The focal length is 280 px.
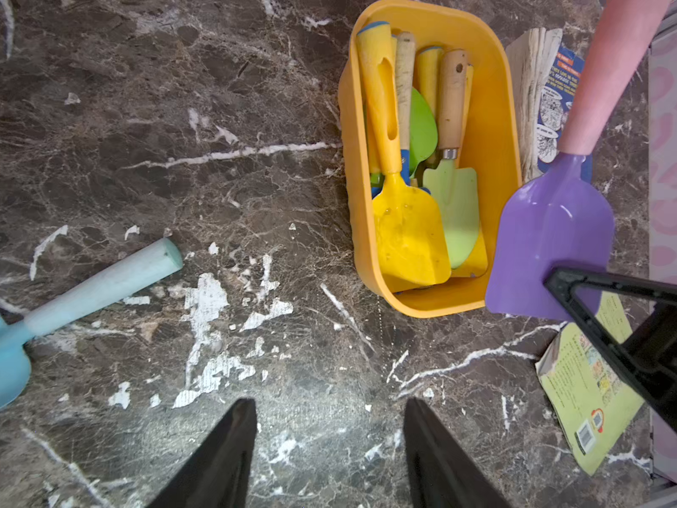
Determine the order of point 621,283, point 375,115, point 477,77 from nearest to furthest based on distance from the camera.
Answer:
point 621,283, point 375,115, point 477,77

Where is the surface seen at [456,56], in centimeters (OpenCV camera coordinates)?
(10.6, -16.7, 25.9)

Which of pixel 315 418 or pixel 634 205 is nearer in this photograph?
pixel 315 418

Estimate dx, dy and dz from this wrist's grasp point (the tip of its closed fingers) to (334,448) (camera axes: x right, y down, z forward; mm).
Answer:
(-1, 125, 179)

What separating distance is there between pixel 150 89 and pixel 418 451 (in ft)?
0.955

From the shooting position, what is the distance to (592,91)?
0.159 m

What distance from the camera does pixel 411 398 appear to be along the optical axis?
1.003 ft

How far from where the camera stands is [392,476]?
0.967 feet

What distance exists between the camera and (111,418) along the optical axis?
0.213 m

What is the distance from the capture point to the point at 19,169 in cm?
19.7

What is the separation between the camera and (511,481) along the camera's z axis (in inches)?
13.79

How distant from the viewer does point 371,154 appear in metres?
0.250

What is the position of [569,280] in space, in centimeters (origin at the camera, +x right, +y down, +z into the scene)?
(15.0, 1.6, 19.0)

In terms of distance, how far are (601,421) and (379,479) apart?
0.341 m

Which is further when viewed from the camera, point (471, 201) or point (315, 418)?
point (471, 201)

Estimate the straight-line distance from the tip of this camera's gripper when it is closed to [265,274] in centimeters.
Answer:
17.5

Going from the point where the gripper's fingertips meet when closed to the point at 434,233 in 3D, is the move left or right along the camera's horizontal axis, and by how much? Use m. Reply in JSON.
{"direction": "right", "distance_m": 0.088}

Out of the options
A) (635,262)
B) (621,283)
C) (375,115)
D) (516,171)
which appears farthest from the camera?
(635,262)

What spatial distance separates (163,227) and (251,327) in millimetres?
107

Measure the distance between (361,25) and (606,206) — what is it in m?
0.207

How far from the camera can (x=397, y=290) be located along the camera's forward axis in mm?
267

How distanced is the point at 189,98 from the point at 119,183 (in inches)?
3.44

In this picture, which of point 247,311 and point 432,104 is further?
point 432,104

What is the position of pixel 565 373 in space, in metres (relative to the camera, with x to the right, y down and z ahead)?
(0.293, 0.144, 0.379)

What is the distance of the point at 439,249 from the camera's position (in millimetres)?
256

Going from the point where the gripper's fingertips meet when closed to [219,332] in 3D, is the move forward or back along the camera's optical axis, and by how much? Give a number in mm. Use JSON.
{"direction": "forward", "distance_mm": 146}

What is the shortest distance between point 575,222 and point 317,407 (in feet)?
0.803
